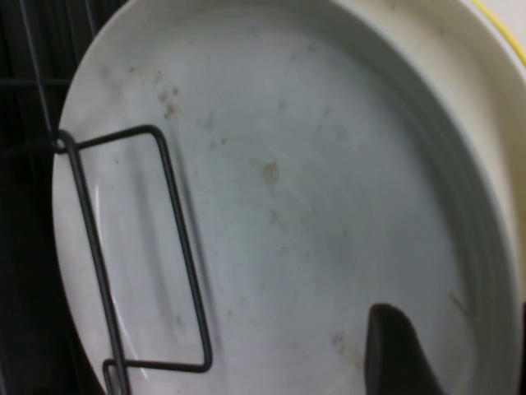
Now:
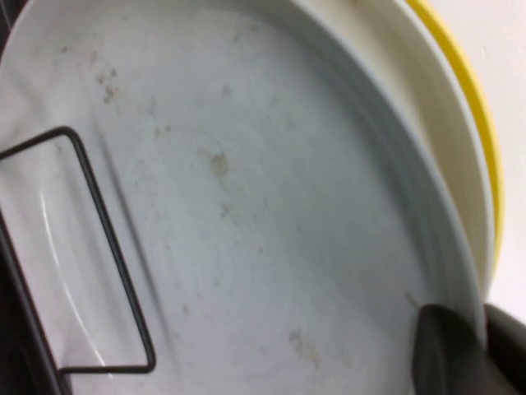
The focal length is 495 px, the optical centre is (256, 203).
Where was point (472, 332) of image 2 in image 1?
on the gripper
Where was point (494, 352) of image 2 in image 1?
on the gripper
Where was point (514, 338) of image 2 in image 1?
on the gripper
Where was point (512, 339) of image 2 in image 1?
on the gripper
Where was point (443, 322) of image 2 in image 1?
on the gripper
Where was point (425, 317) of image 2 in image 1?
on the gripper
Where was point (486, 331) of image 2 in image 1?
on the gripper
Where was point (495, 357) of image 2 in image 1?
on the gripper
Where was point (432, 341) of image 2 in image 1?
on the gripper
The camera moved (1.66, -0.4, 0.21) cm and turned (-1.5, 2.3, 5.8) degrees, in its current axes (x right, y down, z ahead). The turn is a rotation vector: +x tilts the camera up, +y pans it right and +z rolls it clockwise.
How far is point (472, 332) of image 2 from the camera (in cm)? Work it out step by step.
Match in image 1: it moves with the camera, so can't triangulate
Depth by eye ≈ 9.9 cm
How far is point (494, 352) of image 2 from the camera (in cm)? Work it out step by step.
Match in image 1: it moves with the camera, so can't triangulate
Depth by eye ≈ 9.9 cm
